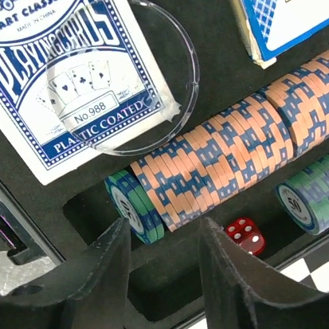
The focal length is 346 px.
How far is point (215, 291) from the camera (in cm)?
9.9
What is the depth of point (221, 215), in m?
0.180
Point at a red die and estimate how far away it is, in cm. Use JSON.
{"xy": [245, 234], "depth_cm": 20.1}
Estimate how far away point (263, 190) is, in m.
0.180
